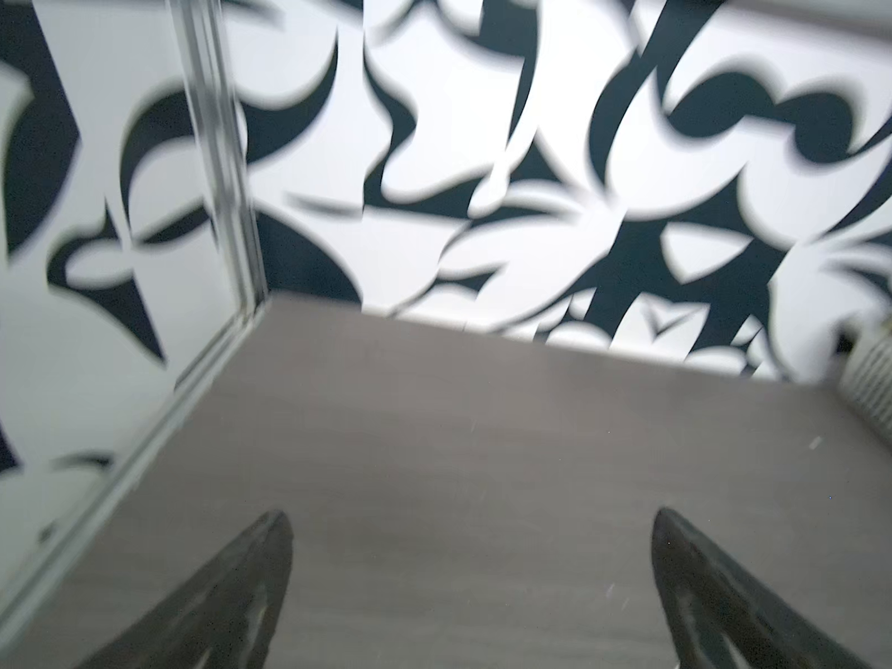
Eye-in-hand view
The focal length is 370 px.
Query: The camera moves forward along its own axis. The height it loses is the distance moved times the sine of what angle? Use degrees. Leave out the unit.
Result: 38
